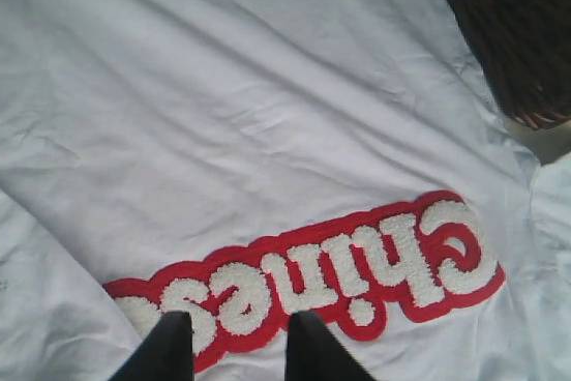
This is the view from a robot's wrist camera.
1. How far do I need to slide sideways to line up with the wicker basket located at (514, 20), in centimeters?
22.8 centimeters to the right
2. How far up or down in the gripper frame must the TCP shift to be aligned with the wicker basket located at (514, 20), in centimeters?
6.8 centimeters up
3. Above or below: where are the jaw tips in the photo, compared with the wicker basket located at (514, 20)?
below
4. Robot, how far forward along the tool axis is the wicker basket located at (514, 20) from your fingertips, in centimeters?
34.3 centimeters
